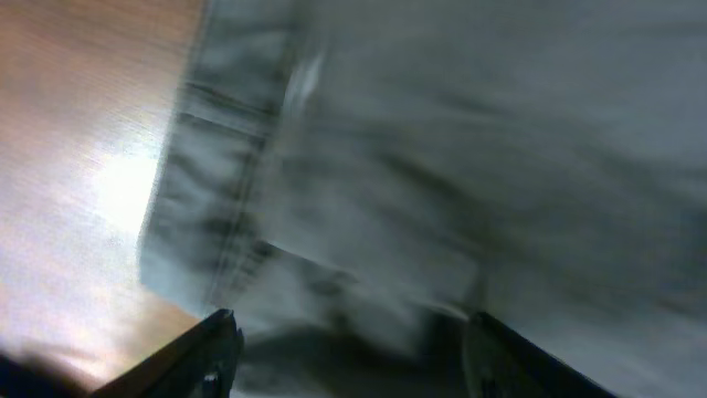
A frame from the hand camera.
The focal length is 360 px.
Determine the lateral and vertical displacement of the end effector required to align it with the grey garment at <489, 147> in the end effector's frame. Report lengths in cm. 5.7 to the right / 2.9 up
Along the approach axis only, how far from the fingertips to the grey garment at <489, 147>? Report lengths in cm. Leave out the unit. 7.2
